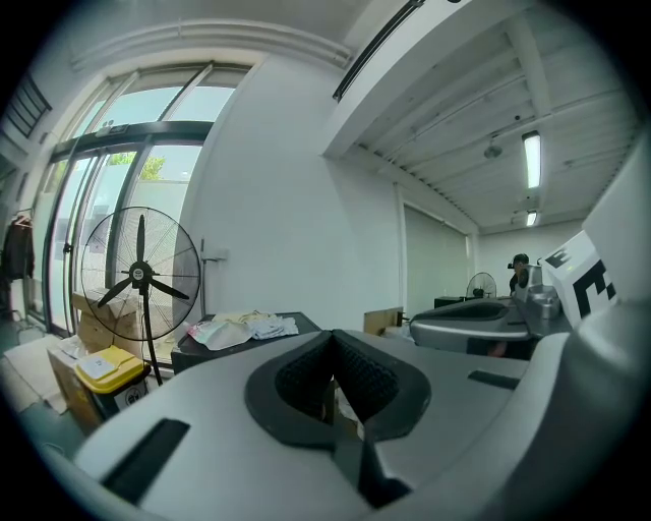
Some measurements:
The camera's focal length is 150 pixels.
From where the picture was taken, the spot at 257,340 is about 0.505 metres away.
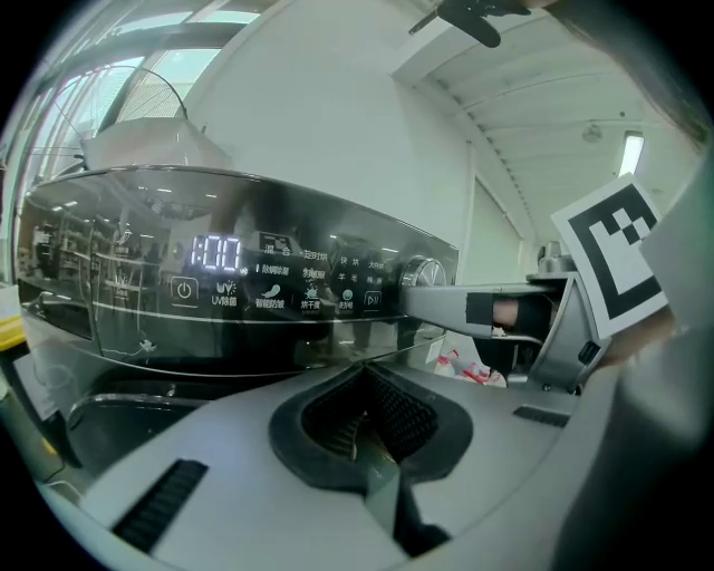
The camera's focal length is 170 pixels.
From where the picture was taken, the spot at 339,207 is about 0.114 metres away.
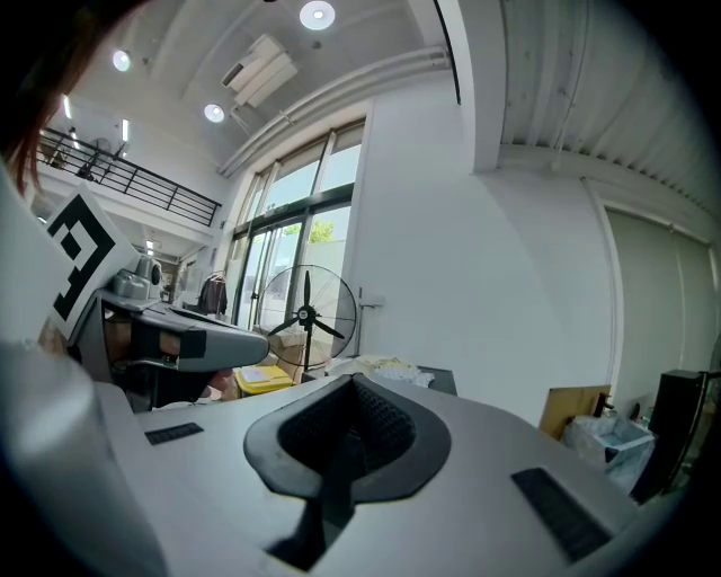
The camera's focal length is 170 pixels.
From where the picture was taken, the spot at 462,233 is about 1.081 metres away.
